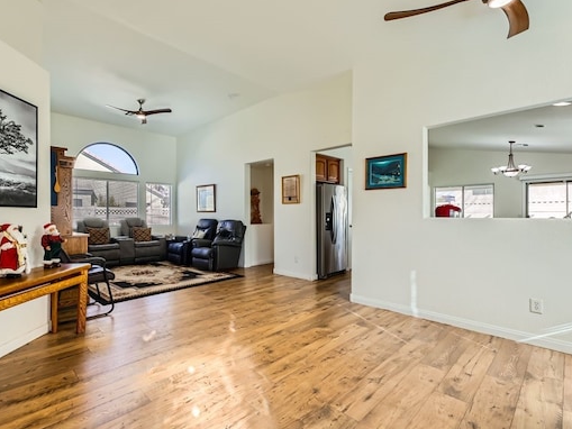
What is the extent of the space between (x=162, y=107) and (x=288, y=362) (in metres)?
5.48

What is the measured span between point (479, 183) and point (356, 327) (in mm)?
5825

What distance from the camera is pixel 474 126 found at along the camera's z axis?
15.3 ft

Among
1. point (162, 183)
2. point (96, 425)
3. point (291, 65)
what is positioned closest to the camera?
point (96, 425)

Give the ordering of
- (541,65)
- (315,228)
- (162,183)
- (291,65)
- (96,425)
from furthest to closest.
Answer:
(162,183) → (315,228) → (291,65) → (541,65) → (96,425)

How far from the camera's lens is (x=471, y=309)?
3164mm

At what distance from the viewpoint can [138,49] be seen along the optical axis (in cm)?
369

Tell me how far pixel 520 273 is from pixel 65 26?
526 cm

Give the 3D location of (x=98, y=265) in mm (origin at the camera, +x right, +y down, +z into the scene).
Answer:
(-2367, 645, 3545)

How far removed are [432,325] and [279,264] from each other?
2911 millimetres

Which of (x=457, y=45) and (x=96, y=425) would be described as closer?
(x=96, y=425)

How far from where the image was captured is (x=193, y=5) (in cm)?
282

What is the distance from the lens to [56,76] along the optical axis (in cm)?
436

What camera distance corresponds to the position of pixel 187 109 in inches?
238

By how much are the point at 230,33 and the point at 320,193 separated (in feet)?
9.22

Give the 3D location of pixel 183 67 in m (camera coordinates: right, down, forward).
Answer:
(-1.50, -2.12, 4.25)

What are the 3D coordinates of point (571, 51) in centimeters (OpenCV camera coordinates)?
(230, -132, 269)

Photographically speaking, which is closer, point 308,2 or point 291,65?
point 308,2

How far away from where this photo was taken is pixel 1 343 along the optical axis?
214 cm

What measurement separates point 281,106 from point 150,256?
4.32m

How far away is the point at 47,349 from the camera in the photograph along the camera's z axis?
7.52 ft

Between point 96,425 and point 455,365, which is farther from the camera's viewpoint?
point 455,365

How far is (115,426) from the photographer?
4.92 feet
